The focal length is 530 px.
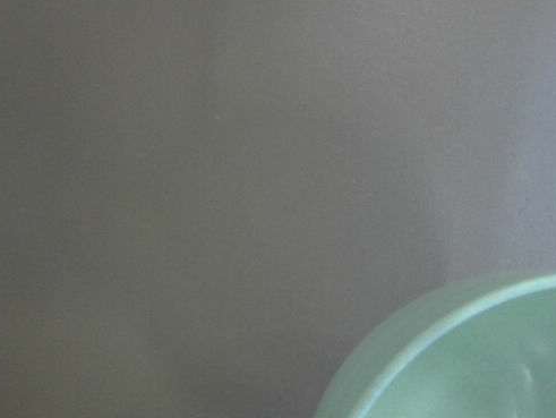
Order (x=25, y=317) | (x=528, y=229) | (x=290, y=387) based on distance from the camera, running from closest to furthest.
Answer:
(x=25, y=317) < (x=290, y=387) < (x=528, y=229)

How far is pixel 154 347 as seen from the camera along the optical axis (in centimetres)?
23.6

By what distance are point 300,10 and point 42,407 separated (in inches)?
8.36

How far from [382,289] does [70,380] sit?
14.9 cm

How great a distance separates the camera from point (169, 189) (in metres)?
0.237

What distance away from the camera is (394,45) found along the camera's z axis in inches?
10.15

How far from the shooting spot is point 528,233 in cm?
27.7

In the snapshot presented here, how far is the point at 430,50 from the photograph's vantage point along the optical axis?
262mm

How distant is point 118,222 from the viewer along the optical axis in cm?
23.3

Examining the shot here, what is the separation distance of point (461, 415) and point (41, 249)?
18.5 centimetres

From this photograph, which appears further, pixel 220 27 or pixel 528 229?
pixel 528 229

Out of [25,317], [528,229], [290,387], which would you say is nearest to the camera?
[25,317]

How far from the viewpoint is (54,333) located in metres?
0.226

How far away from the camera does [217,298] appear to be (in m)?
0.243

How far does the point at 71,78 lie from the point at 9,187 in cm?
5.4

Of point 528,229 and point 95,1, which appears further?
point 528,229

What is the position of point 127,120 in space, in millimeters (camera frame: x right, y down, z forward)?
(-67, -39, 233)

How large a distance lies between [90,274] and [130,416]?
0.066 metres

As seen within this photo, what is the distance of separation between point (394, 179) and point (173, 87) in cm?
11.4

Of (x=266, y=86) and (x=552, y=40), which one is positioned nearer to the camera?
(x=266, y=86)

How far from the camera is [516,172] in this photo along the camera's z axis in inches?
10.82

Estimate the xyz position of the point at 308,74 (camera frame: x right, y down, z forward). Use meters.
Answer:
(0.014, -0.063, 0.248)

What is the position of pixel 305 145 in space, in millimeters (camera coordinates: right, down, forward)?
(13, -30, 249)
